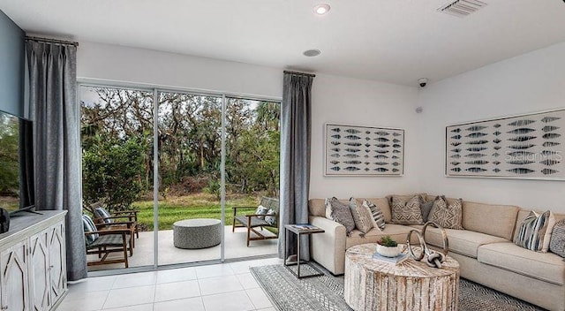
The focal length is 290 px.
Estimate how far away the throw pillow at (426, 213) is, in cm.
435.9
